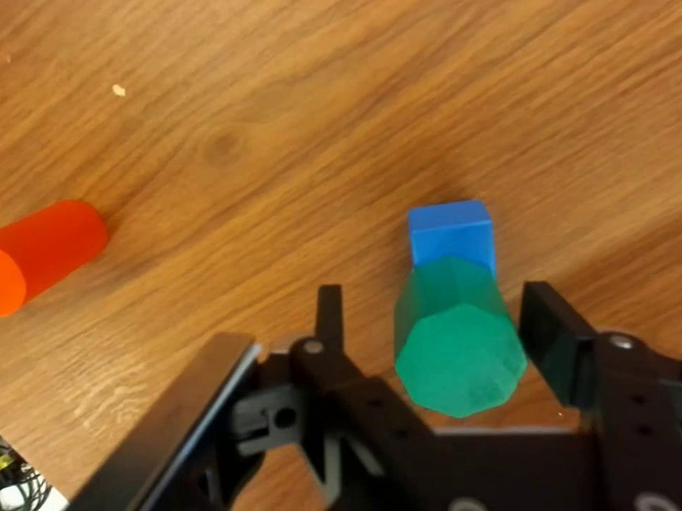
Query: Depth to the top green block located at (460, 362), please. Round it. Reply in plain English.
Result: The depth of the top green block located at (460, 362) is 16 cm.
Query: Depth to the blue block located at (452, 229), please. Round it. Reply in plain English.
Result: The depth of the blue block located at (452, 229) is 19 cm.
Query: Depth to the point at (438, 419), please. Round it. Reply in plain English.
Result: The depth of the point at (438, 419) is 27 cm.
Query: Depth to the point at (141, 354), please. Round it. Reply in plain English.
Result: The depth of the point at (141, 354) is 27 cm.
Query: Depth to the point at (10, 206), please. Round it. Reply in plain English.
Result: The depth of the point at (10, 206) is 25 cm.
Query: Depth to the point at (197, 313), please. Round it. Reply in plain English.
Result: The depth of the point at (197, 313) is 26 cm.
